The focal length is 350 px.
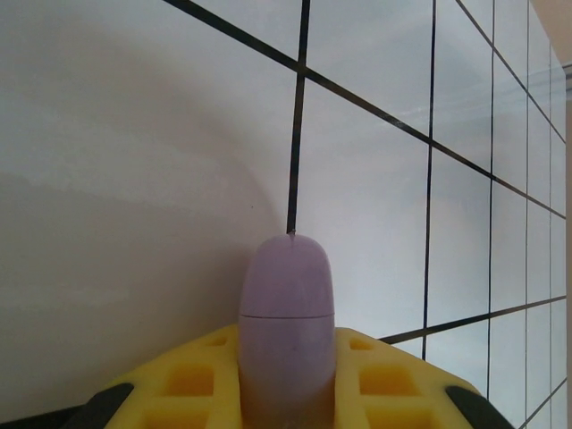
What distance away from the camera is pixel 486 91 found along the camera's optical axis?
0.255 metres

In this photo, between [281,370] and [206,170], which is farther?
[206,170]

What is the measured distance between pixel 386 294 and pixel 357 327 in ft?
0.078

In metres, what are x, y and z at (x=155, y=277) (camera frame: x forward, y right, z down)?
(0.086, -0.032, 0.015)

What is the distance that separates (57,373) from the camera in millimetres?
72

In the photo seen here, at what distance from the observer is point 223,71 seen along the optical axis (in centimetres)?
10.1

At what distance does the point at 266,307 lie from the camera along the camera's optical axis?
0.219 feet

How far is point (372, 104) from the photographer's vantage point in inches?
6.01

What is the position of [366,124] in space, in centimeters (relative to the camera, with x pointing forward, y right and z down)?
(14.9, 3.5, -3.9)

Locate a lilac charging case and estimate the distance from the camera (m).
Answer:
(286, 296), 0.067 m

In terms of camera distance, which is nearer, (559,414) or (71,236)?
(71,236)

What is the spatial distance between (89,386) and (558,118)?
54.3 centimetres

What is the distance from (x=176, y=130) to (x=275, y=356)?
6.0 centimetres

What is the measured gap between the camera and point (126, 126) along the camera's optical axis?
0.270 ft

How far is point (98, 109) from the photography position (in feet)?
0.257

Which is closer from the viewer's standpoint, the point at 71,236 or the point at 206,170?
the point at 71,236

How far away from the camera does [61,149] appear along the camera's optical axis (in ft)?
0.240
